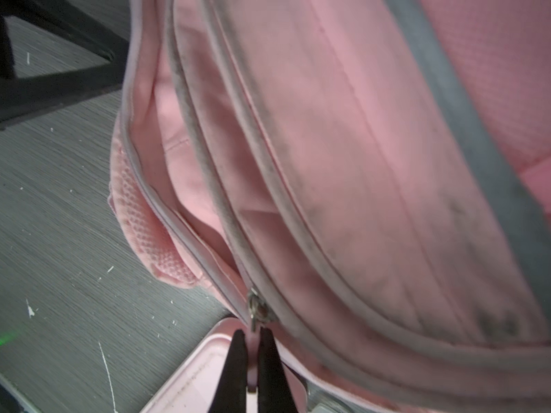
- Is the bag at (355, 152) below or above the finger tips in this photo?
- Above
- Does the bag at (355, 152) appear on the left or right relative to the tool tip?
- Right
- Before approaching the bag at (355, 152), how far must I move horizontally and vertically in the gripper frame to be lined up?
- Right 0.032 meters and up 0.070 meters
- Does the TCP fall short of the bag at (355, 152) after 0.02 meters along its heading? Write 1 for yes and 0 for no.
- 0
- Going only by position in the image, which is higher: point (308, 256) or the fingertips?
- Point (308, 256)
